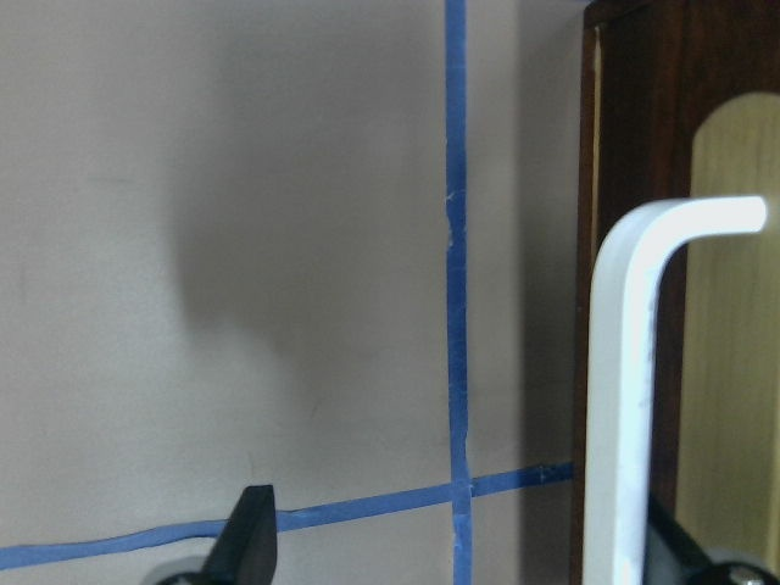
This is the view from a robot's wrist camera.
Find how much the white handle seen at (x=622, y=391) is above or below the end effector axis, per the wrist camera. -> Up 3.5 centimetres.
can u tell if the white handle seen at (x=622, y=391) is left or right of gripper -> Right.
